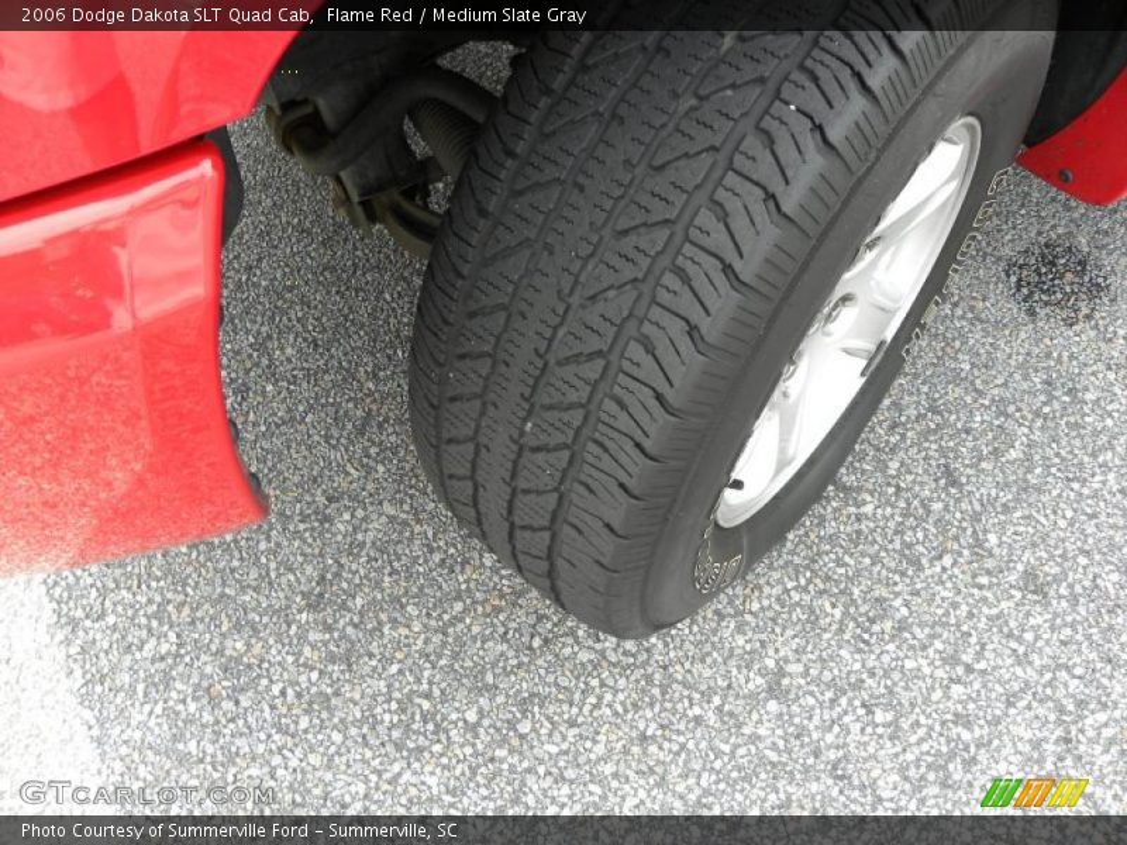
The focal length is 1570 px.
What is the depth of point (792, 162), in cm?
114.2
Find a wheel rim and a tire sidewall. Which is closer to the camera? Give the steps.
Wheel rim: pixel (852, 324), depth ≈ 149.9 cm
Tire sidewall: pixel (953, 95), depth ≈ 119.6 cm
Depths: 119.6 < 149.9
Closer: tire sidewall
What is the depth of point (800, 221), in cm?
115.6
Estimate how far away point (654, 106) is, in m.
1.16
